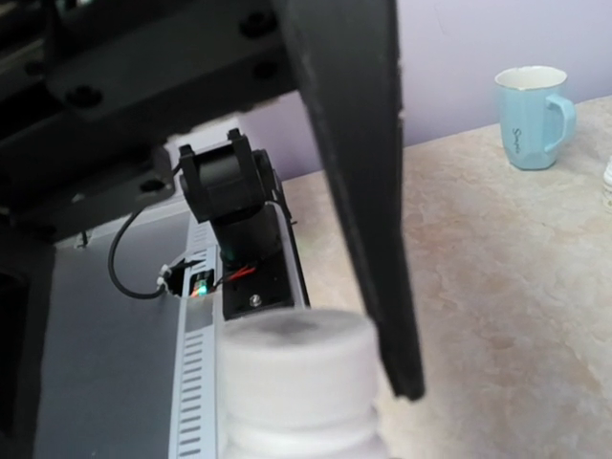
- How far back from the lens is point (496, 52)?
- 0.684 meters
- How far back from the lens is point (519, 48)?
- 0.685 meters
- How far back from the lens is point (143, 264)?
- 0.596 meters
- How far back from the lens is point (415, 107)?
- 0.710 meters
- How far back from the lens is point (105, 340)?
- 0.482 meters
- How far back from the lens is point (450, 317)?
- 0.404 meters
